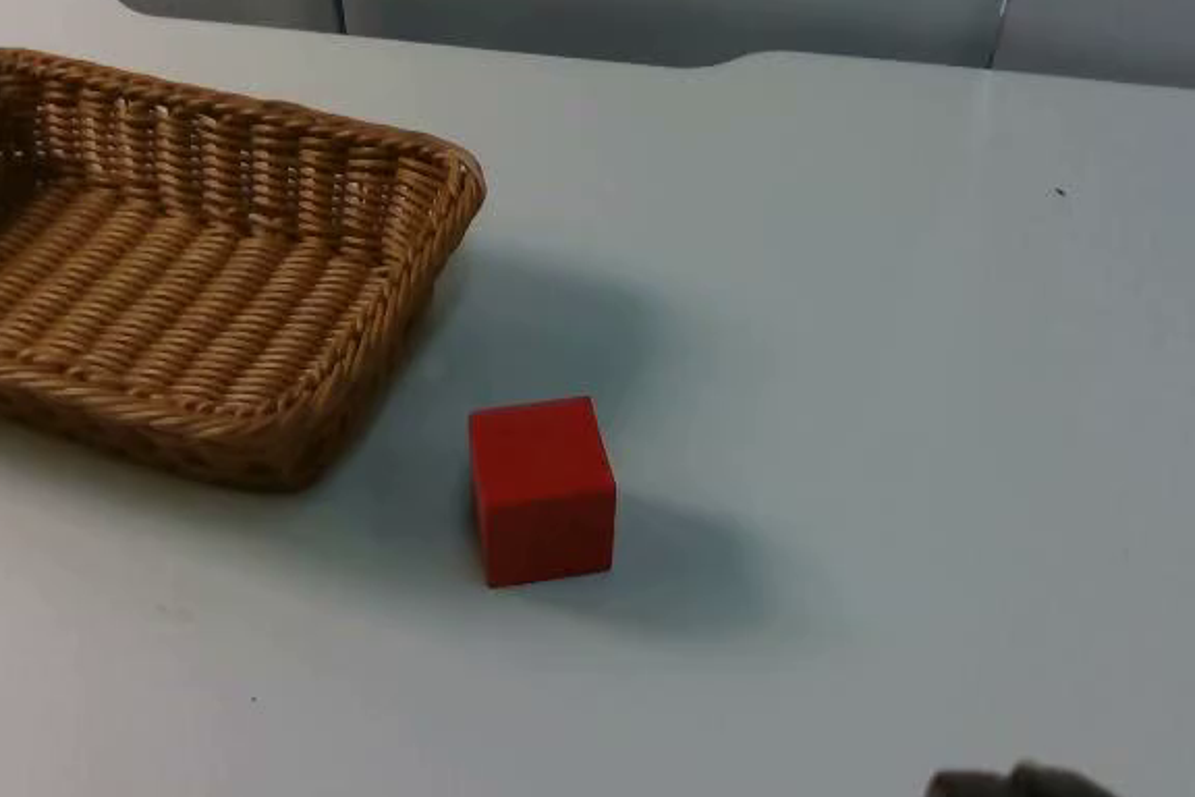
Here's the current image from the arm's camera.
Figure out whether the cube or the basket is nearer the camera.
A. the cube
B. the basket
Answer:
A.
Is the cube's width under 2.3 cm?
A. Yes
B. No
Answer:
B.
